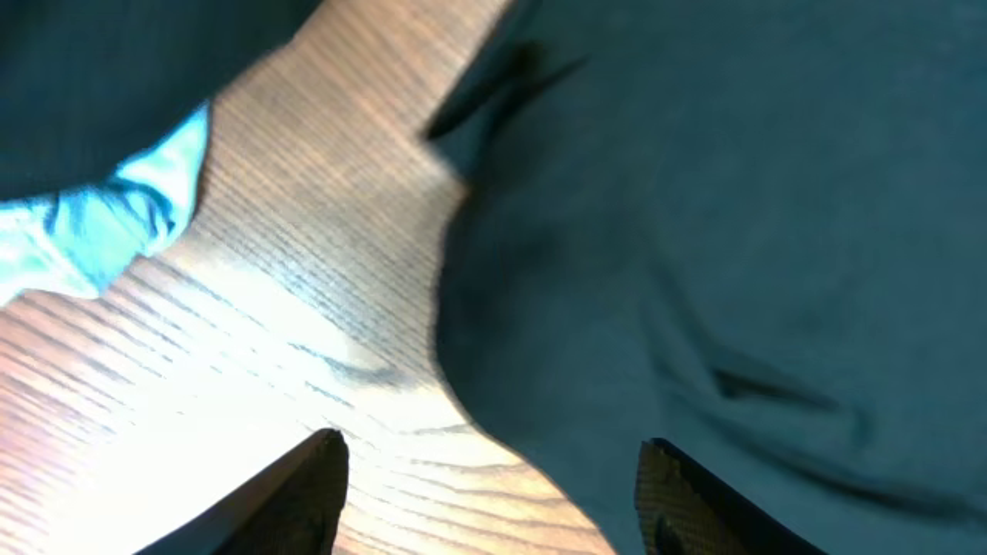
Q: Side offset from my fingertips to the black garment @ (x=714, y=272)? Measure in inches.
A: Best guess: 3.2 inches right.
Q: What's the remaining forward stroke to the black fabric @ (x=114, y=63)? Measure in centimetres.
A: 5.9 centimetres or so.
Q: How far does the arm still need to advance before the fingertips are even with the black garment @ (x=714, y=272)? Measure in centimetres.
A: Close to 9.7 centimetres.
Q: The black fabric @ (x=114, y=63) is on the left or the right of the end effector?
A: Confirmed: left.
